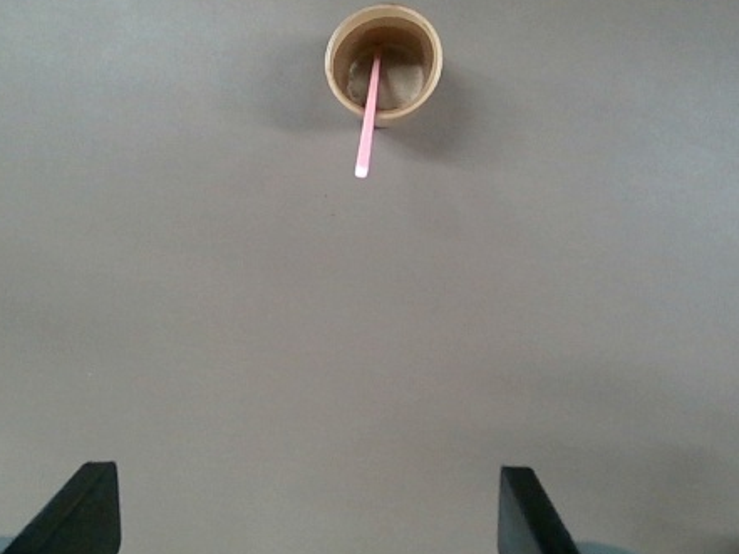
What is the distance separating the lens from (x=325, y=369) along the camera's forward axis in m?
0.625

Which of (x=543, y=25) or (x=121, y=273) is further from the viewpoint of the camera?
(x=121, y=273)

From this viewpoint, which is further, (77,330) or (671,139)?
(77,330)

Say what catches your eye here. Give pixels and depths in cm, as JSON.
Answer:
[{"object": "chopstick", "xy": [367, 123], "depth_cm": 44.1}]

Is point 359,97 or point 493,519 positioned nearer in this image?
point 359,97

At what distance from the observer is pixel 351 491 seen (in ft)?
2.120

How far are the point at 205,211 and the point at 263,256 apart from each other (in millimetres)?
69

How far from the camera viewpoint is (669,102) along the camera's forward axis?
575 millimetres

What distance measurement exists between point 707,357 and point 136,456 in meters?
0.558

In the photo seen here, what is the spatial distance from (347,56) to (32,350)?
1.364 ft

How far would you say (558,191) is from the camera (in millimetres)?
591

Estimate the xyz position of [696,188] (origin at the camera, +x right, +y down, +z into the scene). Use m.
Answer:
(0.296, -0.081, 0.587)

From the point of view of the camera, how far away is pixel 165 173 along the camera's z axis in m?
0.595

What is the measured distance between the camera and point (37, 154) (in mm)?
595

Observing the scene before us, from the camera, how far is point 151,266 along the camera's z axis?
0.611m

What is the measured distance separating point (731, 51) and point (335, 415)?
0.490 metres

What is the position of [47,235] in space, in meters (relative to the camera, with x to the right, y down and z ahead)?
(-0.307, -0.040, 0.608)

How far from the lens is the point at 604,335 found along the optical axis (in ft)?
2.012
